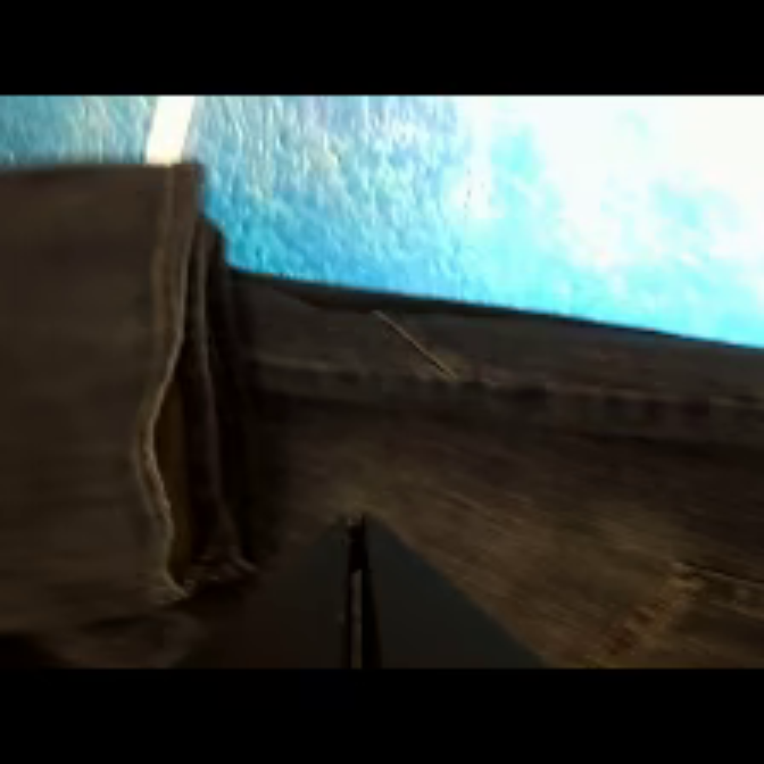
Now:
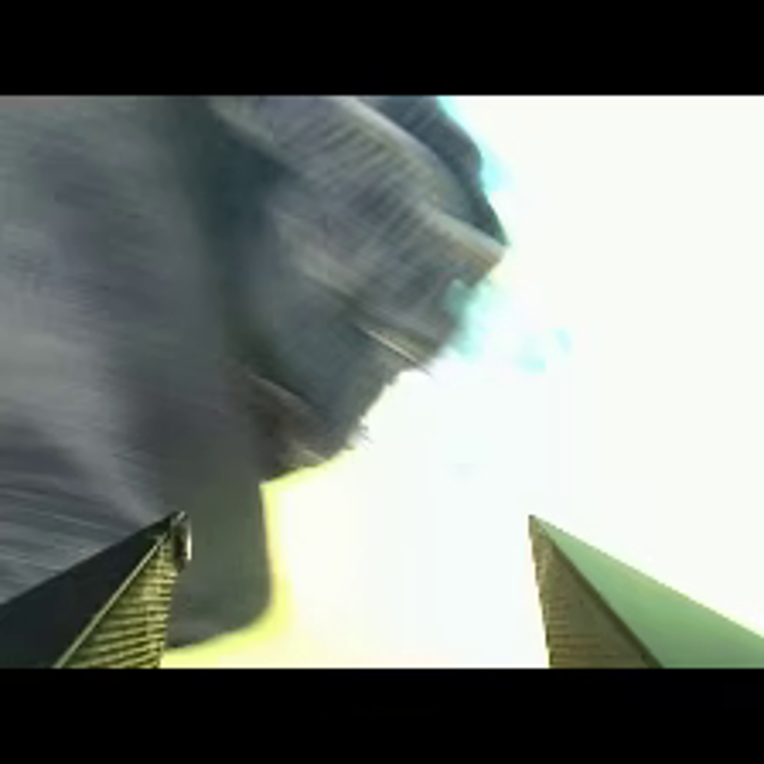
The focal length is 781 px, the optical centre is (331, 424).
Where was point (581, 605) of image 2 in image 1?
on the gripper
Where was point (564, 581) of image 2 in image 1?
on the gripper
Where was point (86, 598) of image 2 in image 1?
on the gripper
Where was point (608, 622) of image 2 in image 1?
on the gripper
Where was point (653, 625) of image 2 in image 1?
on the gripper
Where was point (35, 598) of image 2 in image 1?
on the gripper
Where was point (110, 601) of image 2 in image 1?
on the gripper
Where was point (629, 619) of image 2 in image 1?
on the gripper
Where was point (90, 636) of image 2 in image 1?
on the gripper
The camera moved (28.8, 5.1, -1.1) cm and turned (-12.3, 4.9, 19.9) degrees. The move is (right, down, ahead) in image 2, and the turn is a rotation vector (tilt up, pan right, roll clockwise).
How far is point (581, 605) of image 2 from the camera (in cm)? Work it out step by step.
Match in image 1: it moves with the camera, so can't triangulate
Estimated depth ≈ 13.5 cm
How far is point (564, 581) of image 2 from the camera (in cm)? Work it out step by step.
Match in image 1: it moves with the camera, so can't triangulate
Estimated depth ≈ 14.1 cm
